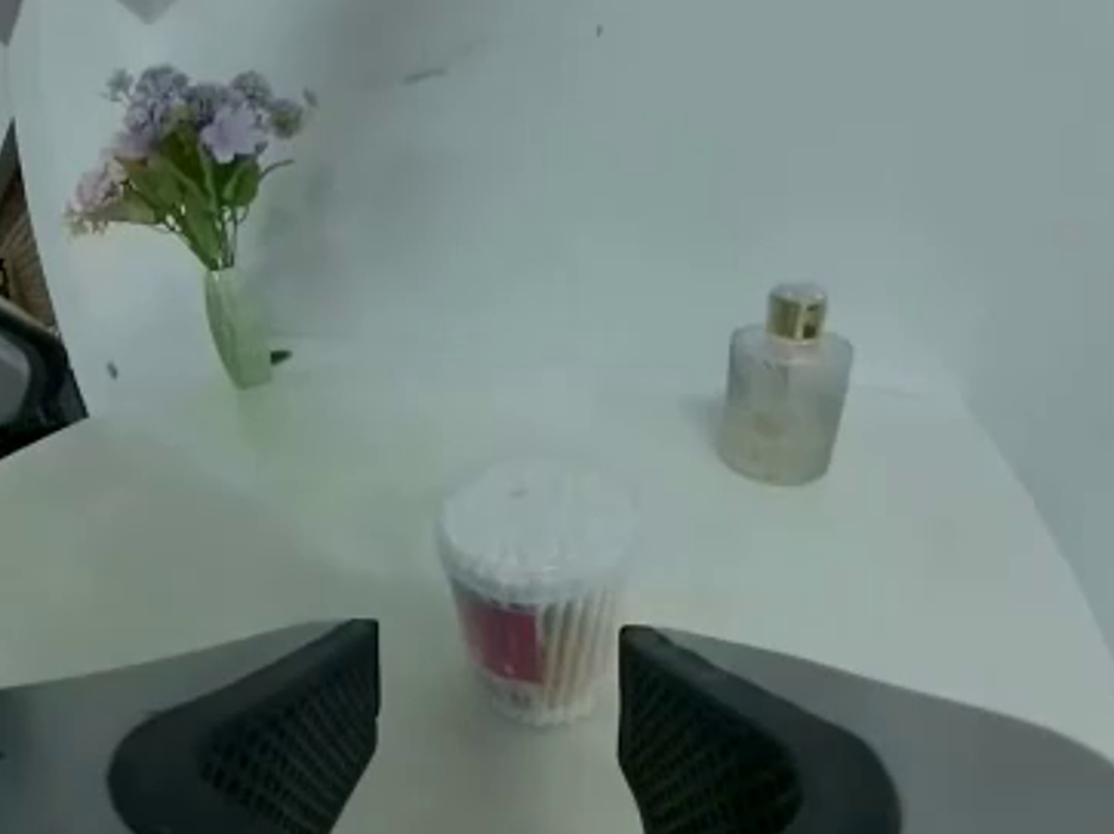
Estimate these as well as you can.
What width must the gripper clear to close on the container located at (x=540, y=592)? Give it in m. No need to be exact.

Best guess: 0.04 m.

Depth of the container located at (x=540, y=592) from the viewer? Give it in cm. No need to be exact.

Roughly 11 cm from the viewpoint.

